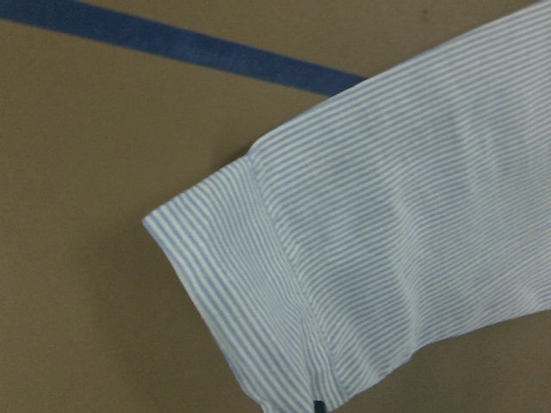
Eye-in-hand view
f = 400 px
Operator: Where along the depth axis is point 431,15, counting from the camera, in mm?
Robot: That's 155 mm.
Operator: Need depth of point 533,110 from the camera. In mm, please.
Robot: 179 mm, roughly.
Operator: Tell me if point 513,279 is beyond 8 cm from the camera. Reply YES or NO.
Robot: YES.
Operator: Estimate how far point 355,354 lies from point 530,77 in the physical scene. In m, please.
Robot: My estimate is 0.144 m.
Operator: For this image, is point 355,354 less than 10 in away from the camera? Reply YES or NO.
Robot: YES.
